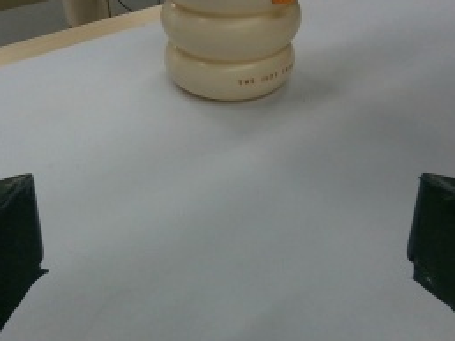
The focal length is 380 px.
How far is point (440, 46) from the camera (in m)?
0.357
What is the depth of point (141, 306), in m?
0.171
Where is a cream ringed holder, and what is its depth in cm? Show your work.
Location: (235, 37)
Opposite edges: (163, 24), (298, 24)
Span in pixels = 298 - 163 = 135 px
Real span ≈ 9.5 cm
Distance = focal length × real span / span in pixels = 380 × 9.5 / 135 = 26.7 cm
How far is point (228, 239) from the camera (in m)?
0.198
